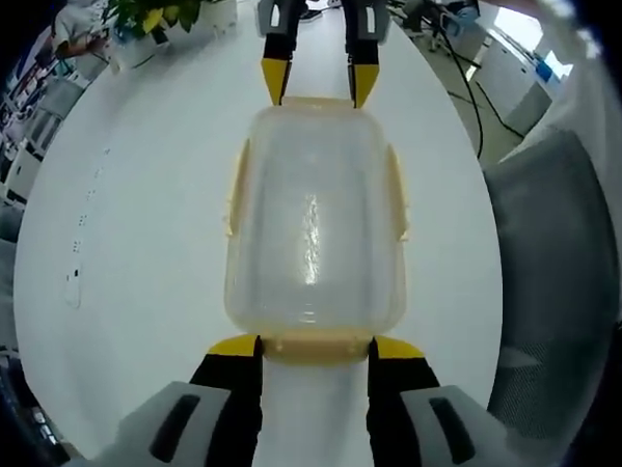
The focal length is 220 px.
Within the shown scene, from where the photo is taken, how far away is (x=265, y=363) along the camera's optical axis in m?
0.167

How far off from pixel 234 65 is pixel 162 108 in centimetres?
14.7

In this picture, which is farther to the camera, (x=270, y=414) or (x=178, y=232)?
(x=178, y=232)

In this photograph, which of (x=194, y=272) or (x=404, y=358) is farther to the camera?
(x=194, y=272)

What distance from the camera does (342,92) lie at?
0.266 m

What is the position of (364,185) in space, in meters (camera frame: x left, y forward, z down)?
(-0.050, 0.195, -0.045)

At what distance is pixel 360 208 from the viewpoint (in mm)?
187

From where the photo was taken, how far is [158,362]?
16.0cm

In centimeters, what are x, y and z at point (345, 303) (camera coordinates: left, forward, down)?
(-2.7, 16.5, 5.5)

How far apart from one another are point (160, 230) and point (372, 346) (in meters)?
0.231

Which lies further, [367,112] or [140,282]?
[367,112]

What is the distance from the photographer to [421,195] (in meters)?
0.219

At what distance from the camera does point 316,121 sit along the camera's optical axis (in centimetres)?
22.3

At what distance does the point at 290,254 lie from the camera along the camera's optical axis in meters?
0.172

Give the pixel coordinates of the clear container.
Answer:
(315,232)

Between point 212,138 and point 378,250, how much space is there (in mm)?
232

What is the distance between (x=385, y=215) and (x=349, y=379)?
15.4 cm

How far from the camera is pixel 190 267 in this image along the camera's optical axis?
192mm
